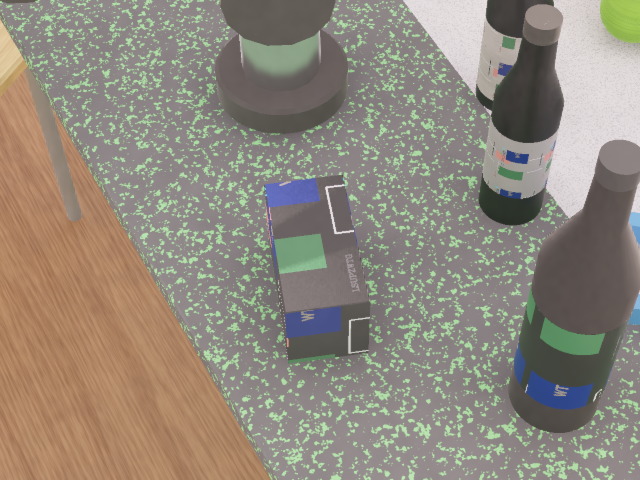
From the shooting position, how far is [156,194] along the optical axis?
1.12 metres

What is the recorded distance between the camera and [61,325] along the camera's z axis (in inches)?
83.54

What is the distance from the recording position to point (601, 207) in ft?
2.52

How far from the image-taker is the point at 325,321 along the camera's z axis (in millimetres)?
962

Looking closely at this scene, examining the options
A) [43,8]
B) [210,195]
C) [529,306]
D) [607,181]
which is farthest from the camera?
[43,8]

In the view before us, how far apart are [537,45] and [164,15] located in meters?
0.49

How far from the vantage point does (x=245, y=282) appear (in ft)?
3.47

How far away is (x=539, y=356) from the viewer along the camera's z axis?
0.89m

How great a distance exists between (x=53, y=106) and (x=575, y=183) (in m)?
0.54

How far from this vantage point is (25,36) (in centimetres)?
125.8

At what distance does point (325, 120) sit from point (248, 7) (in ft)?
0.55

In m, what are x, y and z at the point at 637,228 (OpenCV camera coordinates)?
(0.289, -0.010, 1.063)

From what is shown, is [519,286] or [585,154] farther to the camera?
[585,154]

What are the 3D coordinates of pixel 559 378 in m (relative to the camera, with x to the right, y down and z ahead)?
(0.184, 0.106, 0.897)

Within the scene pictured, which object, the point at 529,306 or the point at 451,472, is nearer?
the point at 529,306

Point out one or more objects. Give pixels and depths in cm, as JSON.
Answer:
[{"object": "box", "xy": [317, 269], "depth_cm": 96.9}]

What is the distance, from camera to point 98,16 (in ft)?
4.18

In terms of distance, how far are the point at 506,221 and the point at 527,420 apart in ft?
0.68
